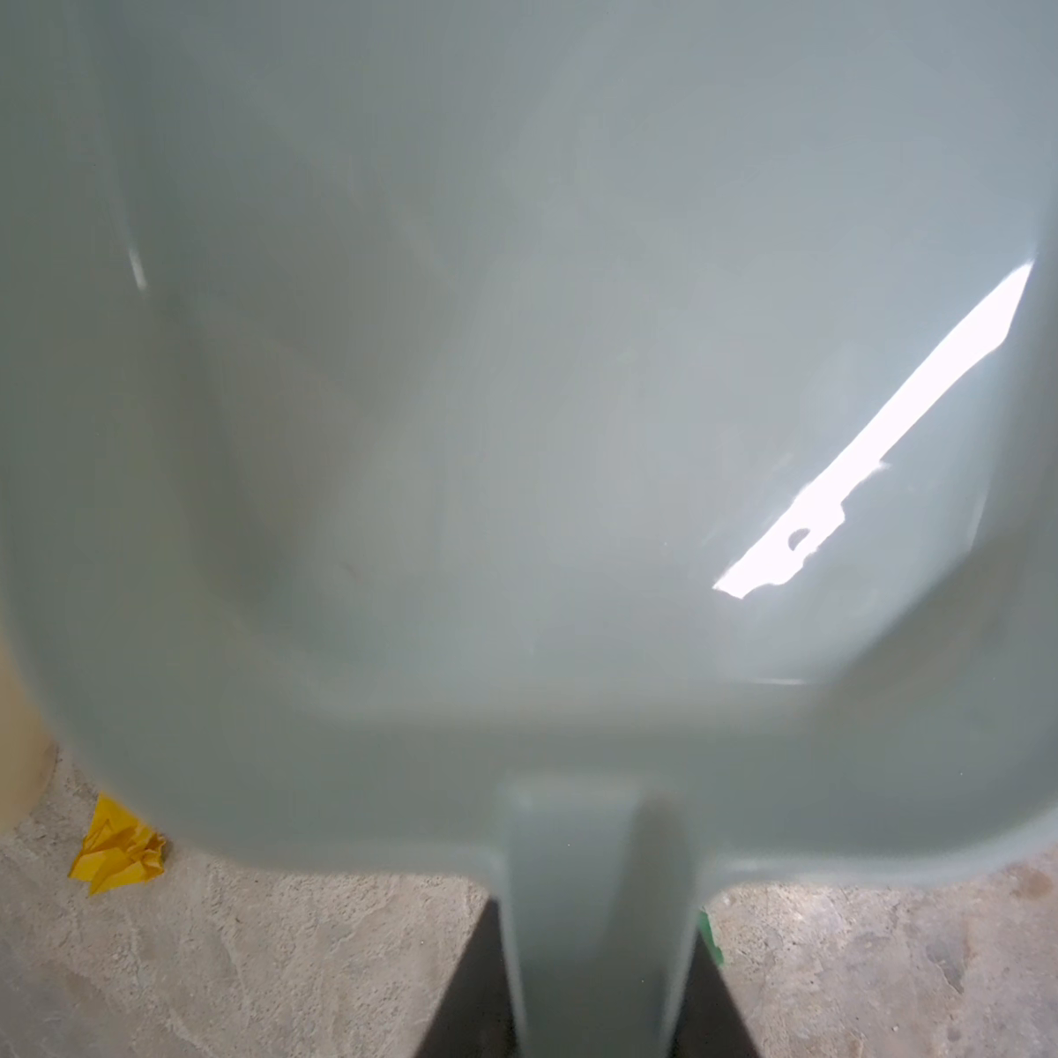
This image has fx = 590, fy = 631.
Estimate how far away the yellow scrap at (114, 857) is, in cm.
23.8
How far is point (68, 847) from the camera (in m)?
0.272
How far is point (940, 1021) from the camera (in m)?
0.210
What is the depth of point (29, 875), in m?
0.277
